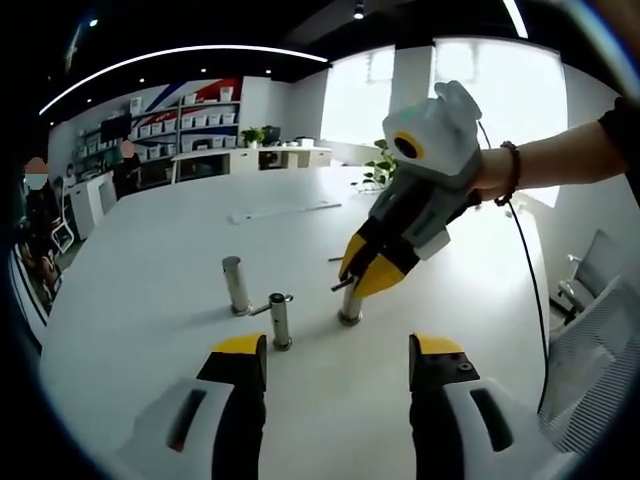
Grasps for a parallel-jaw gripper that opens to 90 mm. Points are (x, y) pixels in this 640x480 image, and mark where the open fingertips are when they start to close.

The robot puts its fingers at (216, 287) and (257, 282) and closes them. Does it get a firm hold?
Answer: Yes

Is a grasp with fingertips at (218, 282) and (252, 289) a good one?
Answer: Yes

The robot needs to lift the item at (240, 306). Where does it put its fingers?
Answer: [[217, 288], [255, 281]]

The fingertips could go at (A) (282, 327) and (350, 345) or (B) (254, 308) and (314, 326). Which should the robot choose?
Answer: B

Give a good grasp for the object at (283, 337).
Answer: [[245, 333], [294, 317]]

